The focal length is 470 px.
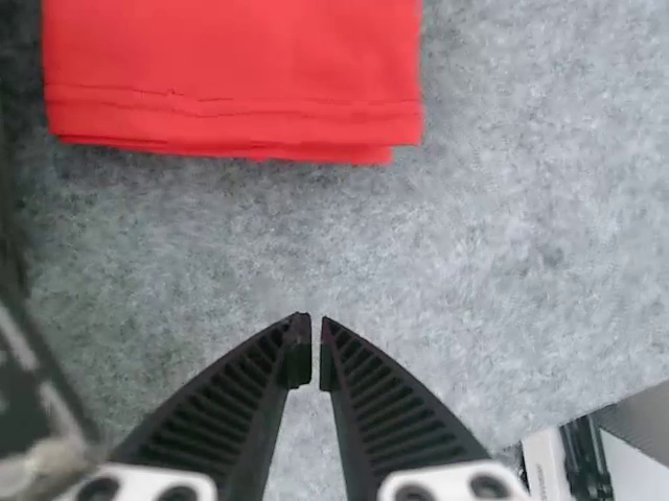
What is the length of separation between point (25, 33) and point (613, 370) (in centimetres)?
34.1

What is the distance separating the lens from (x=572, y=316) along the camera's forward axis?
0.893 ft

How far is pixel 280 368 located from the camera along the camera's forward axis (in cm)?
11.4

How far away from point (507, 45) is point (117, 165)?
0.627ft

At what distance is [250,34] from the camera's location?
0.17m

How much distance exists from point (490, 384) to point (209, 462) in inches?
8.46

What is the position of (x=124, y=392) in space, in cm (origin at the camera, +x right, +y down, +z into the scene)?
(-9.7, 6.3, 20.9)

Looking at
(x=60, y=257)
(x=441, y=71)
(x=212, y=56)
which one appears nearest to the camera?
(x=212, y=56)

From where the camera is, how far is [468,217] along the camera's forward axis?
9.62 inches

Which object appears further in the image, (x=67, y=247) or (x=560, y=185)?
(x=560, y=185)

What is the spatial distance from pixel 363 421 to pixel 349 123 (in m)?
0.12

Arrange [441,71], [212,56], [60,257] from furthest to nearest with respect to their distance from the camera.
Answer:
[441,71] > [60,257] > [212,56]

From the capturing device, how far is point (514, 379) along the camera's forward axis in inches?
10.55

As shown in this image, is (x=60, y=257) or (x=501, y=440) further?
(x=501, y=440)

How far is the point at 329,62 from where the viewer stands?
0.18 m

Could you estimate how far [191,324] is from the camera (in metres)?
0.21

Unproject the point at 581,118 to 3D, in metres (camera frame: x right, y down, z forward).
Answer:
(0.127, -0.071, 0.253)

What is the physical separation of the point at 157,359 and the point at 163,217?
0.209ft

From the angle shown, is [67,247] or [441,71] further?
[441,71]

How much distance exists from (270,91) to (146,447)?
135mm

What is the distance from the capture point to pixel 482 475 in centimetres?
7.5

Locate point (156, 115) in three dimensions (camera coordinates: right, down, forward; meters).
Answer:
(-0.068, -0.049, 0.171)

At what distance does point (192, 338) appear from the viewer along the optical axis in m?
0.21
